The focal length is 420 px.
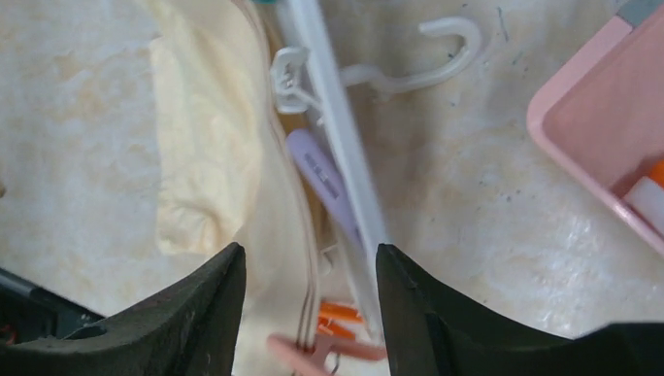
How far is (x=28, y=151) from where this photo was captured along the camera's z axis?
45.0 centimetres

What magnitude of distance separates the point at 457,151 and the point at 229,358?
0.232m

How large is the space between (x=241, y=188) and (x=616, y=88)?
0.920ft

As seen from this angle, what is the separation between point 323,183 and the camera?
0.692 ft

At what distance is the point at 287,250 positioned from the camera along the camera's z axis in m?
0.216

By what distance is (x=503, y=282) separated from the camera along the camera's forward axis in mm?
297

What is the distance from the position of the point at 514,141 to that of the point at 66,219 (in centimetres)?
43.7

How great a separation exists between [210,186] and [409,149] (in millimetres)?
178

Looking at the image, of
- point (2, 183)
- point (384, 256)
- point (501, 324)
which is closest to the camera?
point (501, 324)

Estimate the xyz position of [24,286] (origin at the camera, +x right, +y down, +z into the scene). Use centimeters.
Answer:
(-35.0, 11.2, 46.5)

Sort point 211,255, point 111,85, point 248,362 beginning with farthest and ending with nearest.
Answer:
point 111,85
point 211,255
point 248,362

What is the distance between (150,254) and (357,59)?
0.870ft

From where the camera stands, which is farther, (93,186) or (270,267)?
(93,186)

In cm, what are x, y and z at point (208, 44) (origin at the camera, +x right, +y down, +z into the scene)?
(-7.5, -8.7, 25.2)

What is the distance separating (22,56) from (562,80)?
0.514 metres

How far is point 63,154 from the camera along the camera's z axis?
0.432 metres

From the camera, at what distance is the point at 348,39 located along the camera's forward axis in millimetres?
324

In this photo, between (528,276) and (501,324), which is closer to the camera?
(501,324)

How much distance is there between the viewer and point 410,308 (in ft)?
0.318

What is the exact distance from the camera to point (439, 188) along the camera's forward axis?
30.8 cm

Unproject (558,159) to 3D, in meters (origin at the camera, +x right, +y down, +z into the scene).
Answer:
(0.112, -0.014, 0.209)

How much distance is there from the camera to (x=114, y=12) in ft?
1.309

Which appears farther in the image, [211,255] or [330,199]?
[211,255]
